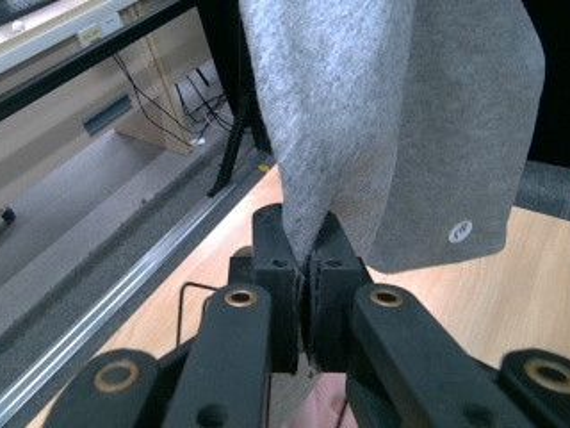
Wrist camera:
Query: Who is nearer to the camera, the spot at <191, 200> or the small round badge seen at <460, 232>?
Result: The small round badge seen at <460, 232>
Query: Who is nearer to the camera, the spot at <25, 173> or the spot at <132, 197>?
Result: The spot at <25, 173>
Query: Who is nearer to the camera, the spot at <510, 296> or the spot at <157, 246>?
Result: The spot at <510, 296>
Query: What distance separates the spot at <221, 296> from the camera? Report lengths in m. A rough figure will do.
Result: 0.07 meters
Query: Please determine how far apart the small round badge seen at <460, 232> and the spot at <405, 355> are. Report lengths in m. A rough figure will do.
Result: 0.15 meters
